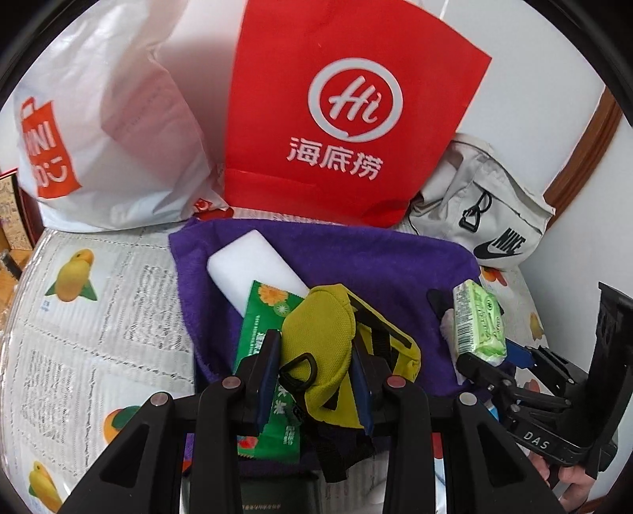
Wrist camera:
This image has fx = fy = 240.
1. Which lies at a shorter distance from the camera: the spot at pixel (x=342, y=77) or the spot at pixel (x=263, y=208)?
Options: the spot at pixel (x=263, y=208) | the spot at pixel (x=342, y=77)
the spot at pixel (x=342, y=77)
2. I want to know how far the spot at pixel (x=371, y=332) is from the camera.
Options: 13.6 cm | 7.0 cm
13.6 cm
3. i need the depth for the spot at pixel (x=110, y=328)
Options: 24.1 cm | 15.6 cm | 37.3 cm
15.6 cm
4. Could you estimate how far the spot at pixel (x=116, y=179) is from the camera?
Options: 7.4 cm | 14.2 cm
14.2 cm
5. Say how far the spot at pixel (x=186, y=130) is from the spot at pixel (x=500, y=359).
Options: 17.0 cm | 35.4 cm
35.4 cm
